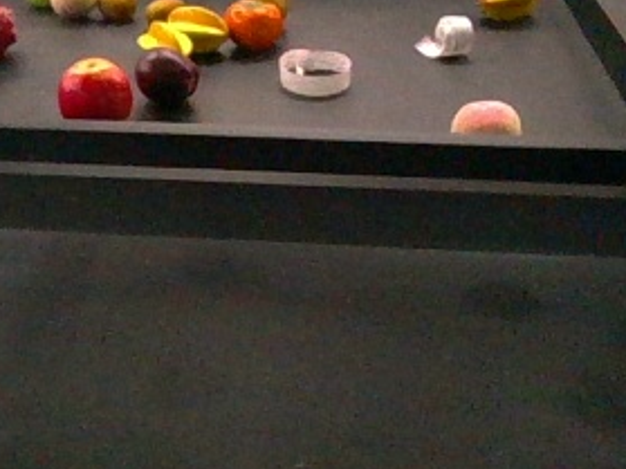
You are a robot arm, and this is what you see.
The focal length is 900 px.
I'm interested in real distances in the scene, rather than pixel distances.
1. Any idea how far the point at x=187, y=30 is from the point at x=223, y=429? Tell me briefly.
roughly 28.4 in
2. Is the camera more than 40 in away from the point at x=223, y=429? Write 1 for yes and 0 for no.
0
3. Quick one: the point at x=111, y=407 nearer the lens than the point at x=319, y=113? Write 1 for yes and 0 for no.
1
4. What's the distance to the point at x=187, y=30 from the camera position? Answer in a sentence.
Its depth is about 49.1 in.
5. Along the viewing direction, how far away is the point at x=252, y=57? Tell me briefly.
50.5 in.
6. The point at x=586, y=313 — depth? Answer in a sentence.
It's 31.9 in away.
